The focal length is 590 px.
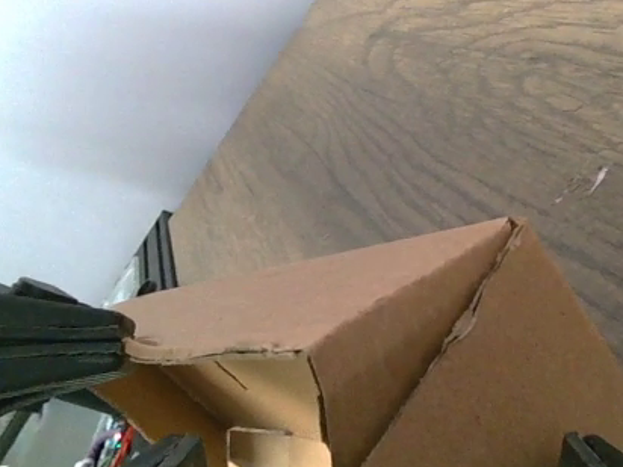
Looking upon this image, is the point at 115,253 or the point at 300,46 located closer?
the point at 300,46

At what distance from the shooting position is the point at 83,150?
71.2cm

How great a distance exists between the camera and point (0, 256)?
2.424ft

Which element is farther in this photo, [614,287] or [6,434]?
[6,434]

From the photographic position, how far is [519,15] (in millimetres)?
314

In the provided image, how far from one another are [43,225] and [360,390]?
733 millimetres

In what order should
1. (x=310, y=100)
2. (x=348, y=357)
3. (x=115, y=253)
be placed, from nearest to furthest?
(x=348, y=357)
(x=310, y=100)
(x=115, y=253)

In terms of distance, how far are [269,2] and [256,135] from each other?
198 millimetres

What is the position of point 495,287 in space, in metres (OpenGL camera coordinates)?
(0.031, -0.009, -0.098)

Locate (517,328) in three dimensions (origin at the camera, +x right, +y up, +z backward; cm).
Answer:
(3.5, -1.6, -9.7)

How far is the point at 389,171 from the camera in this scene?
0.351 m

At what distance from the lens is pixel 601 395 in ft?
0.344

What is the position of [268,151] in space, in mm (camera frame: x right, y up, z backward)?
(-38, 73, -544)

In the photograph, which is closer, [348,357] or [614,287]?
[348,357]

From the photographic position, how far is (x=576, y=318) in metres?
0.107

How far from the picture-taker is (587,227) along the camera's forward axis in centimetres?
21.1

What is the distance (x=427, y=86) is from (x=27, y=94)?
1.620ft

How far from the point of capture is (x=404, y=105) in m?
0.373

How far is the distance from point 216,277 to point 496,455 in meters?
0.429

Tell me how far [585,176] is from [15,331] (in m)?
0.199

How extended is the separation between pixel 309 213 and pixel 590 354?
313 mm

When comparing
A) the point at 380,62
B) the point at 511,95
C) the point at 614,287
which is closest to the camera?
the point at 614,287

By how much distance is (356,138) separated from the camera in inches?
16.10
